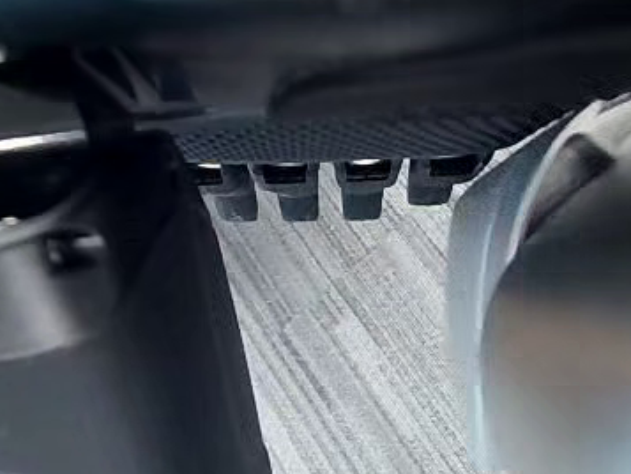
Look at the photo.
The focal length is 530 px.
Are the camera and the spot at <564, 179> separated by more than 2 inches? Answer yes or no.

yes

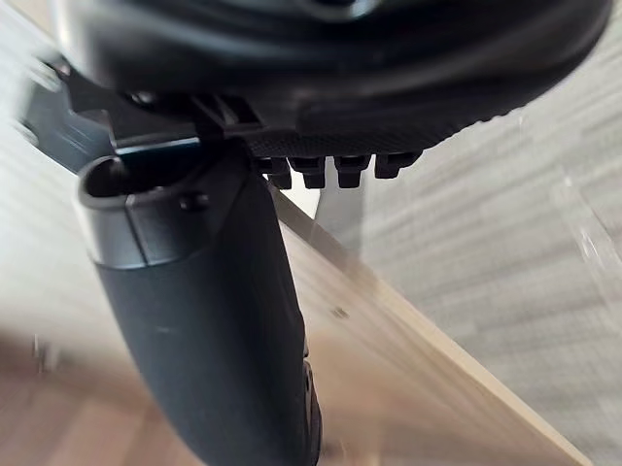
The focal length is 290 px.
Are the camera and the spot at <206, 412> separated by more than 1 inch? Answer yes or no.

yes

